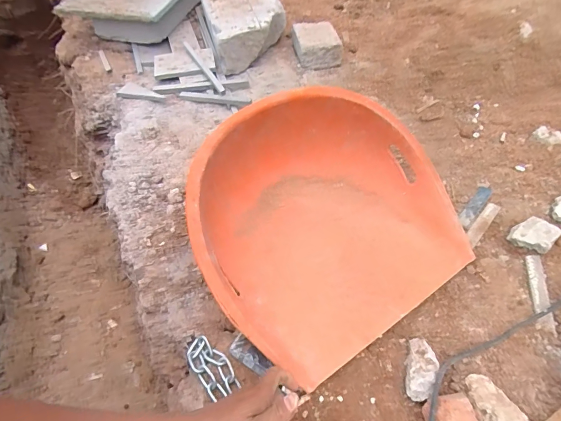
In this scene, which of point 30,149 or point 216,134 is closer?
point 216,134

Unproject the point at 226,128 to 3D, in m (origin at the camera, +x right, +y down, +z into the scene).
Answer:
(-0.088, -0.134, 0.587)

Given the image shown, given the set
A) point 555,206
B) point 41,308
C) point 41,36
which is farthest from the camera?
point 41,36

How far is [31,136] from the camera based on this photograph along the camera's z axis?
2326 millimetres

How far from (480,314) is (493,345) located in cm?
5.1

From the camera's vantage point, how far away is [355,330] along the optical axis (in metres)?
0.572

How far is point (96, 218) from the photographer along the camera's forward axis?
1.864 m

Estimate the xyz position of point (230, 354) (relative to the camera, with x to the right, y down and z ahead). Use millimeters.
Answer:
(-77, 221, 554)

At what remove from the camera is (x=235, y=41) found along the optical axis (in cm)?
86.7

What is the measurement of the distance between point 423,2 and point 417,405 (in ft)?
3.468

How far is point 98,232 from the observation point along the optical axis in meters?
1.820

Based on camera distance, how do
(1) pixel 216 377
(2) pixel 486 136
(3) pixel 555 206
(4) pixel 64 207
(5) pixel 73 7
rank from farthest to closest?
(4) pixel 64 207 → (5) pixel 73 7 → (2) pixel 486 136 → (3) pixel 555 206 → (1) pixel 216 377

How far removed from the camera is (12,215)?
1.770 m

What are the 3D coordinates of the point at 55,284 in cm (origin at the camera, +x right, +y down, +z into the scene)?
(-101.0, 33.2, 162.0)

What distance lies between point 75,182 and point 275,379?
204.6 centimetres

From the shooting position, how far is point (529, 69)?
89.9cm

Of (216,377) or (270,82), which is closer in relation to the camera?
(216,377)

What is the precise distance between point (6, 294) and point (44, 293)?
195mm

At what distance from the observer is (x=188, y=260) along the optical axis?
65.0cm

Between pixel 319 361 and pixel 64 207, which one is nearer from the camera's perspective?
pixel 319 361

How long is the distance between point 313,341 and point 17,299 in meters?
1.440

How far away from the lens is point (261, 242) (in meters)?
0.657

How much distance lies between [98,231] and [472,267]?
172.9 centimetres
